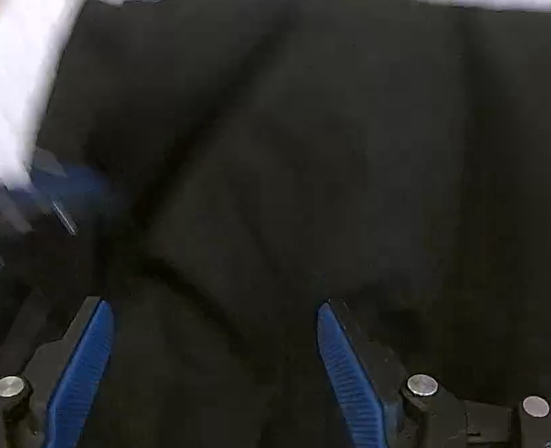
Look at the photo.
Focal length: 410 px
From the lens, the surface at (x=50, y=378) is about 0.074 metres away.
The surface at (x=57, y=3) is at a depth of 0.446 metres.
Between the surface at (x=50, y=378) and the surface at (x=70, y=345), the distance is 0.013 metres.
Of the surface at (x=70, y=345) and the surface at (x=74, y=213), the camera is closer to the surface at (x=70, y=345).
Looking at the surface at (x=29, y=396) and the surface at (x=88, y=333), the camera sits closer to the surface at (x=29, y=396).
Taking depth into account, the surface at (x=74, y=213) and the surface at (x=88, y=333) are 0.116 metres apart.
The surface at (x=528, y=377) sits 0.175 metres from the camera.
